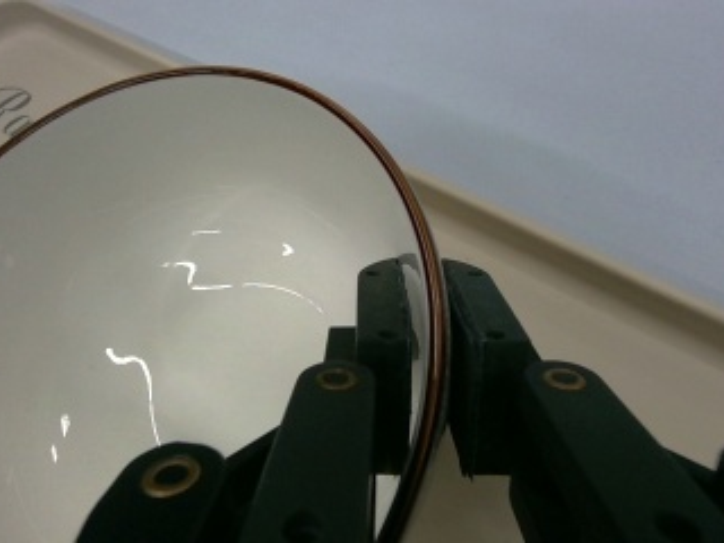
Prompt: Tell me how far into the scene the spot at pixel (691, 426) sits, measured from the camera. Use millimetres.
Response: Approximately 109 millimetres.

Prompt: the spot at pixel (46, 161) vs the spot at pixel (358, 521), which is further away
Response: The spot at pixel (46, 161), it's more distant.

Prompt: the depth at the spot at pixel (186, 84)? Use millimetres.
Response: I'd say 85 millimetres.

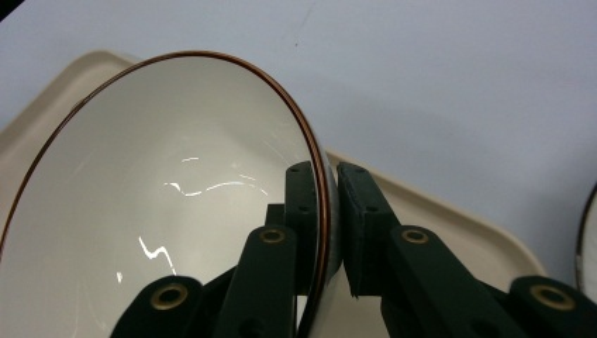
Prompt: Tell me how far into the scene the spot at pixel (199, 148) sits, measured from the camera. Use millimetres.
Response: Approximately 116 millimetres.

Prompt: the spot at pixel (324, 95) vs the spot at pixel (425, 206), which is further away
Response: The spot at pixel (324, 95), it's more distant.

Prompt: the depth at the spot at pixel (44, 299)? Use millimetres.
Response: I'd say 99 millimetres.

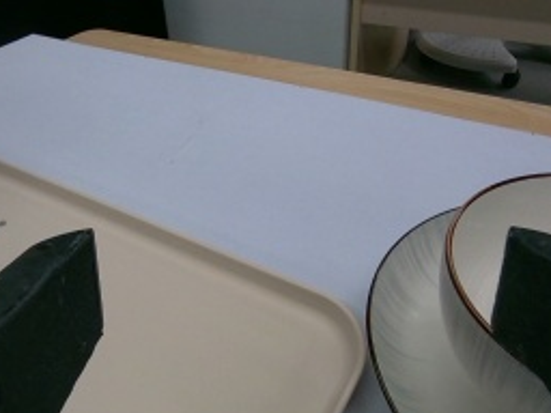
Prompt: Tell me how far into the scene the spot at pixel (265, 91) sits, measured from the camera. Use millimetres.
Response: Approximately 445 millimetres.

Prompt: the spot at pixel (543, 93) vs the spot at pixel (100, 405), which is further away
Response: The spot at pixel (543, 93), it's more distant.

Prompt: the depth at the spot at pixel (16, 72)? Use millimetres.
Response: I'd say 517 millimetres.

